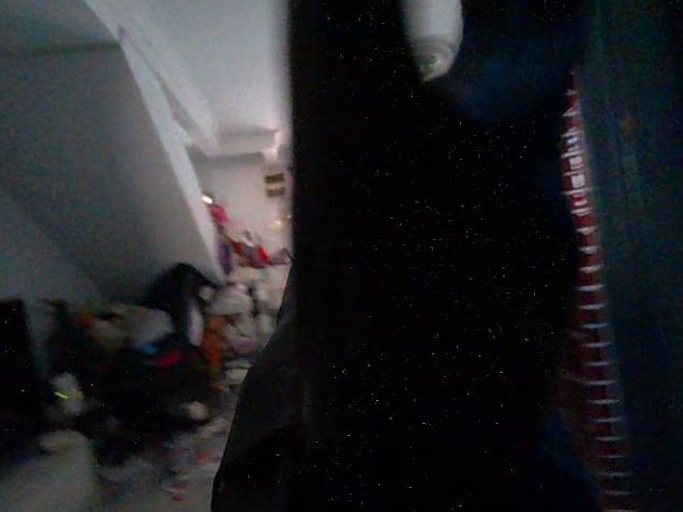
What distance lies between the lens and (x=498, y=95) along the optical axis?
6.8 cm

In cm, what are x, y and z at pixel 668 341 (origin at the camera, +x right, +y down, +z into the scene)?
(33.9, 8.9, 45.3)

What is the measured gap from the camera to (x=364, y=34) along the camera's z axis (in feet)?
0.216

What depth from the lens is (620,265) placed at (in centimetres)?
45.6

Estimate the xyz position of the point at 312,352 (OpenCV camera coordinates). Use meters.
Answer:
(-0.004, 0.014, 0.063)

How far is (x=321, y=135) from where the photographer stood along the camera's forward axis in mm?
66

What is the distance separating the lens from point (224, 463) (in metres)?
0.070

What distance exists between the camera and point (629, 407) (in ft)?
1.505

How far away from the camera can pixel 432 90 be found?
0.068 m

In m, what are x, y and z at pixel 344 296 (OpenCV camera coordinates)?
(0.000, 0.006, 0.065)

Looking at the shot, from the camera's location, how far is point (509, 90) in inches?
2.69

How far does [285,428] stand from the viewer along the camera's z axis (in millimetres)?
65

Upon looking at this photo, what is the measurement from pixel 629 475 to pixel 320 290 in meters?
0.551
